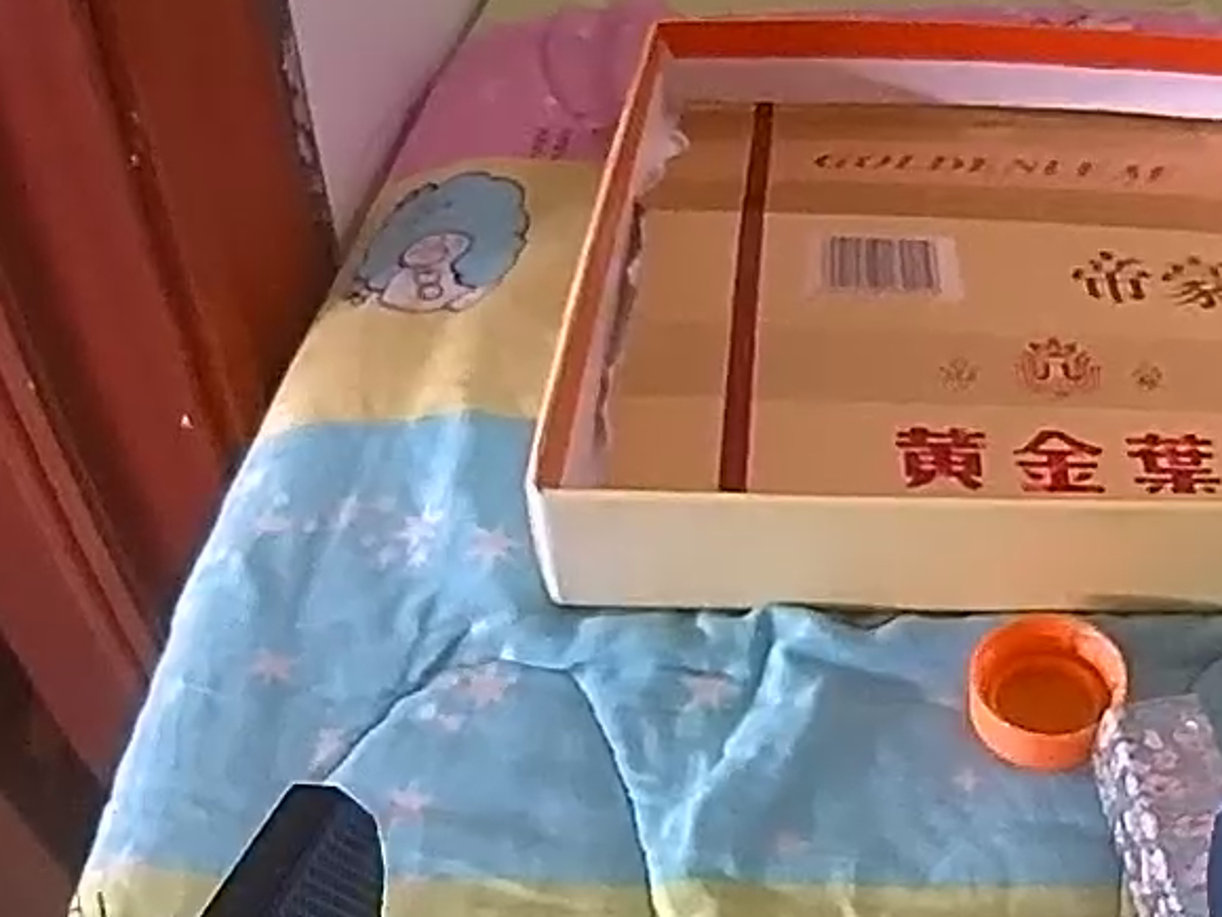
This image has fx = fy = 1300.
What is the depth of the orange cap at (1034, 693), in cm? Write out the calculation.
Physical span ≈ 3.2 cm
Edges: (970, 693), (1126, 693)
Span in the image = 1126 − 970 = 156 px
Distance from the camera = focal length × physical span ÷ span in the image = 1300 × 3.2 ÷ 156 = 26.7 cm
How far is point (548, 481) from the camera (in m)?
0.261
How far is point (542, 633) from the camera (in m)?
0.263
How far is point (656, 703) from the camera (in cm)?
25.2
